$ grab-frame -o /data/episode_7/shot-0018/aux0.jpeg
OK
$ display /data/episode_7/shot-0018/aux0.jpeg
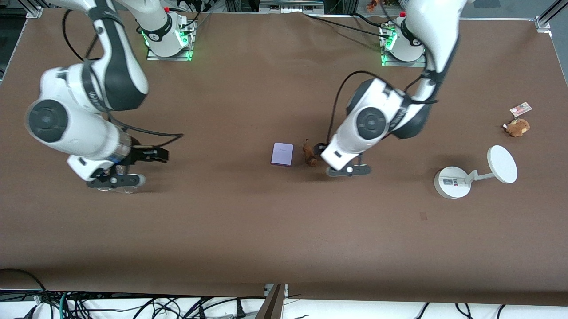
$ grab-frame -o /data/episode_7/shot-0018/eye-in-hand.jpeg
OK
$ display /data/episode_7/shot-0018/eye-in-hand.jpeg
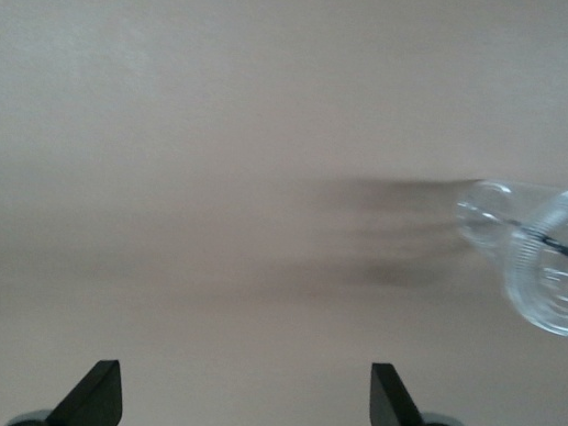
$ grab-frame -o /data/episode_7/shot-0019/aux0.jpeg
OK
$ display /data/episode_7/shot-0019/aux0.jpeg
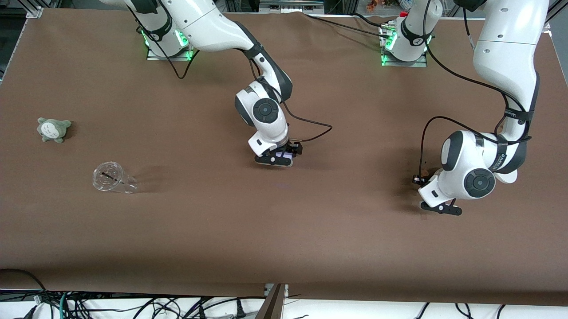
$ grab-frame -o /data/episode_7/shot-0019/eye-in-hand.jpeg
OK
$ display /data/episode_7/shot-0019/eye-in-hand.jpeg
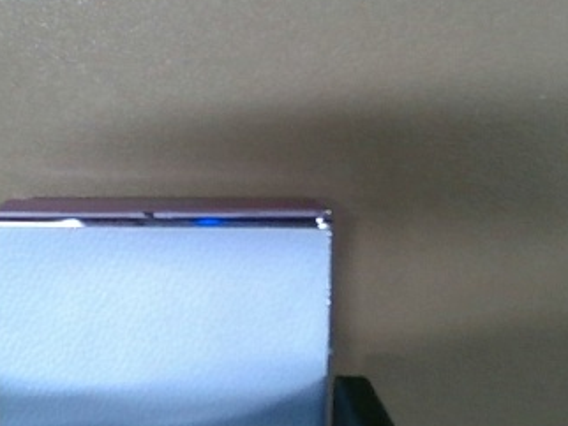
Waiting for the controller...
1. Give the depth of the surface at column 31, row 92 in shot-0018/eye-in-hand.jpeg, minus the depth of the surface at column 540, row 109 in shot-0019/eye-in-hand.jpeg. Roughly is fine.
22 cm
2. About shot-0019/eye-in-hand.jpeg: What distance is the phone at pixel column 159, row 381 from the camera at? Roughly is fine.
about 15 cm
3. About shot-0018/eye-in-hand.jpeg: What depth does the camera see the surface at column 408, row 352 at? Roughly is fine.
about 43 cm
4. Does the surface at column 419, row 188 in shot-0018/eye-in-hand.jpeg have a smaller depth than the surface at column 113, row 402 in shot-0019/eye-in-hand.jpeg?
no
